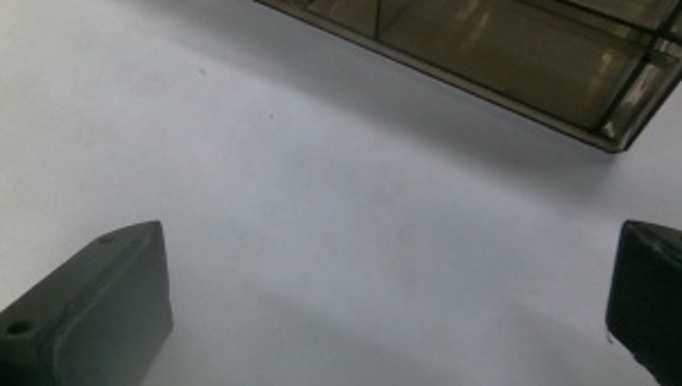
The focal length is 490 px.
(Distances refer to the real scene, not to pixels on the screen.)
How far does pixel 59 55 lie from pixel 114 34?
19mm

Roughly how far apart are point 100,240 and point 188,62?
0.10 m

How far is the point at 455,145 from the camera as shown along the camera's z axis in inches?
5.62

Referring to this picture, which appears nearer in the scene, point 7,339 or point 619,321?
point 7,339

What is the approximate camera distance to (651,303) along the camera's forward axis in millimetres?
80

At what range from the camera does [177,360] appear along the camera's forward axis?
112mm

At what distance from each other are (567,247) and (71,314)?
0.367 feet

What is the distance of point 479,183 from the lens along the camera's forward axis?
13.5 centimetres

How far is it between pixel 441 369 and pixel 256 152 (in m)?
0.08

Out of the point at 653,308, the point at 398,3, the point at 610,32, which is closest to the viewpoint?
the point at 653,308

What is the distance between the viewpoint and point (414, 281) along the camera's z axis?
0.397 ft

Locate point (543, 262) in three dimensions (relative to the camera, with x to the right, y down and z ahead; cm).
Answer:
(5.1, 1.8, 12.3)

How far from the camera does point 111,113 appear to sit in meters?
0.15

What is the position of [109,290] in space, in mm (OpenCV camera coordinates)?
(-33, 14, 70)

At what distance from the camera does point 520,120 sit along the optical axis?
0.15m

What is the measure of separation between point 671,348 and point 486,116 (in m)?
0.09

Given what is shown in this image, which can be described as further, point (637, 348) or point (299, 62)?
point (299, 62)

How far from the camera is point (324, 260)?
12.4 cm

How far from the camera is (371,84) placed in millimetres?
156

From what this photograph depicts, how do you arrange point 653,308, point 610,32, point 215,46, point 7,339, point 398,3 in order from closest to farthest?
point 7,339
point 653,308
point 610,32
point 398,3
point 215,46

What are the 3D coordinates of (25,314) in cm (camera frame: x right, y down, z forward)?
(-3.9, 1.5, 6.0)

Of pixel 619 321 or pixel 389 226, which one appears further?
pixel 389 226

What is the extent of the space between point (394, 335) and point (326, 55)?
0.310ft
